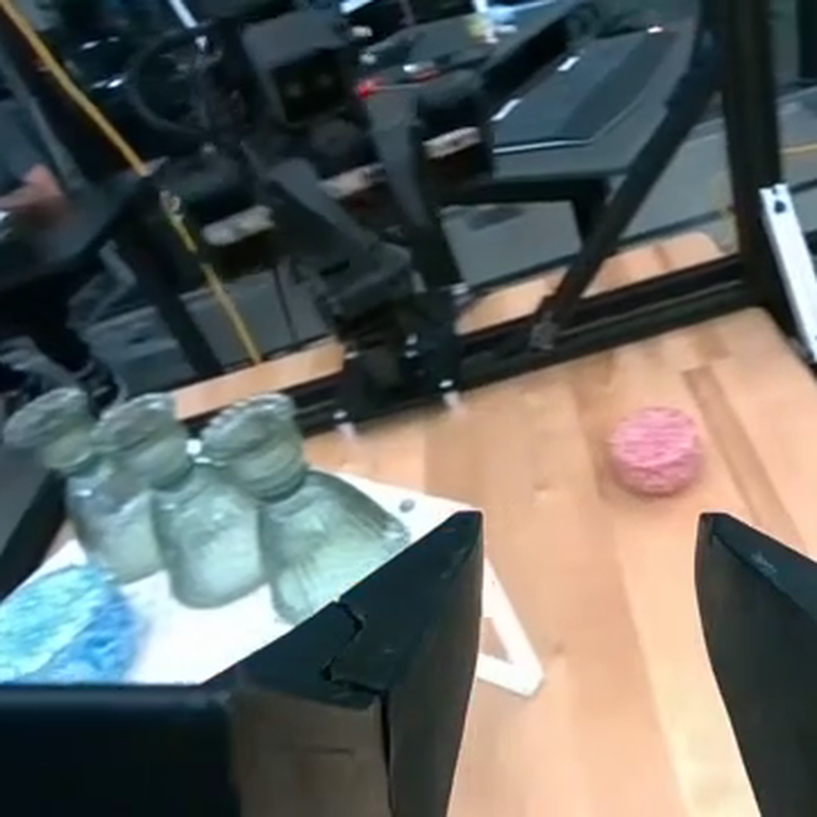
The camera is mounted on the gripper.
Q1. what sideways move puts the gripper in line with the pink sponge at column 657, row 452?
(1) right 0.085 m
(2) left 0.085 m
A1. 1

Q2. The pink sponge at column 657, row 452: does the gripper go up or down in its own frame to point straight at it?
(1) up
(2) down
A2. 2

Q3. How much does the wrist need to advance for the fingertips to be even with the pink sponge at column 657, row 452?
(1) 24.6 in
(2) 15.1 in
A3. 2

